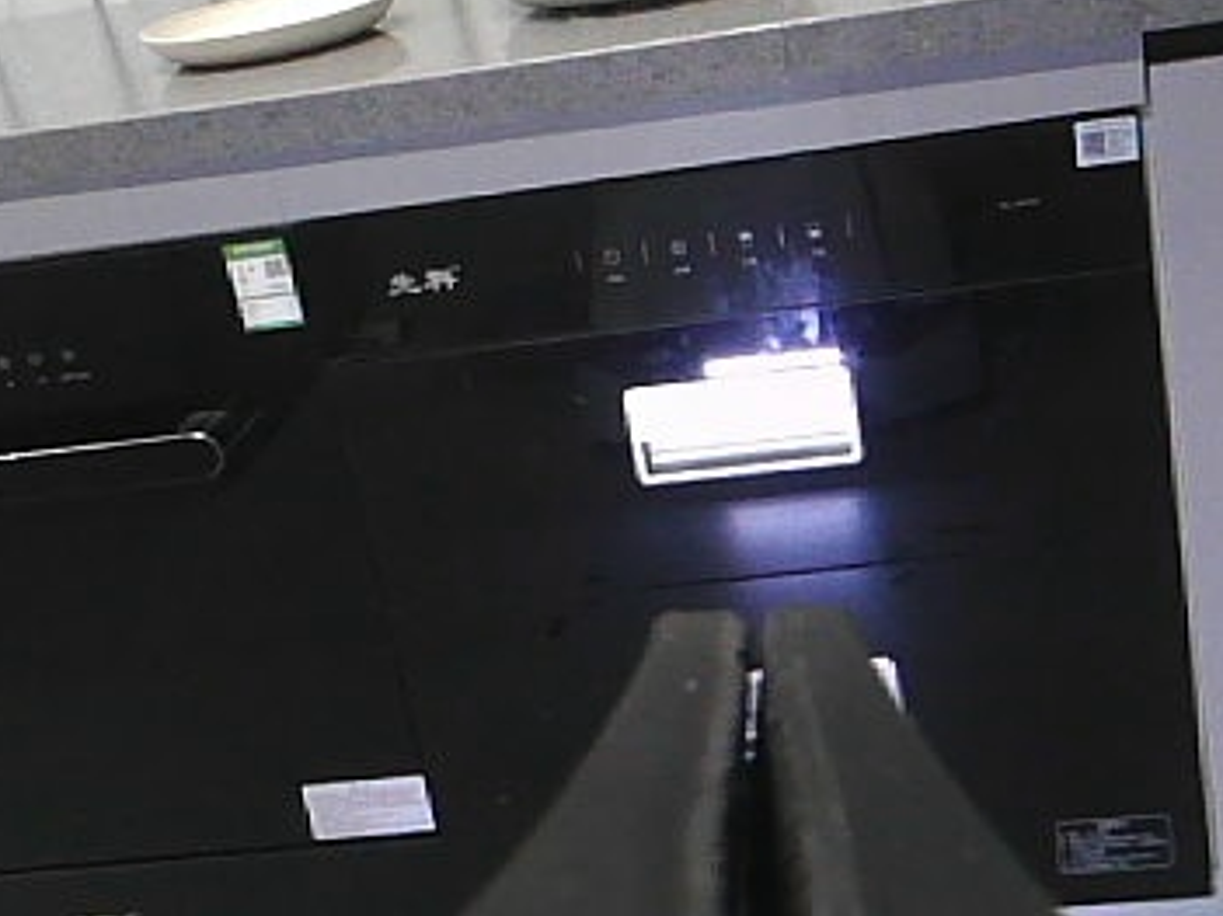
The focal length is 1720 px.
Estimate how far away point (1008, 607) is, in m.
1.250
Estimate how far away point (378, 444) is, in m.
1.245
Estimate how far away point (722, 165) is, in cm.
114.7
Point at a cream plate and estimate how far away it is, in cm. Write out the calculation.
Pixel: (343, 5)
Opposite edges: (152, 46), (389, 3)
Size in pixels = √((389 − 152)² + (46 − 3)²) = 241 px
Actual size ≈ 17.5 cm
Distance from the camera = focal length × actual size / size in pixels = 1720 × 17.5 / 241 = 124.9 cm
